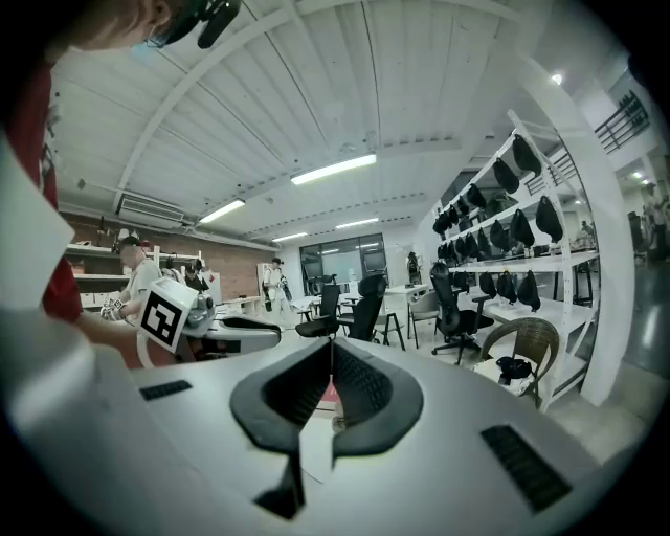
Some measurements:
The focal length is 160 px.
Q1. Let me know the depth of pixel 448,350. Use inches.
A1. around 62.9 inches

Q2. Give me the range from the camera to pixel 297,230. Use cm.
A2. around 458.1 centimetres

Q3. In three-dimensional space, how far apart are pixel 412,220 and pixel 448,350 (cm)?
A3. around 377.9 centimetres

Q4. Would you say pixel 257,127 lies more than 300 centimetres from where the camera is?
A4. no

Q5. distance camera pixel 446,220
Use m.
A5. around 1.846 metres

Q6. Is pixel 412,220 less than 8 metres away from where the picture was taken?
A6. yes

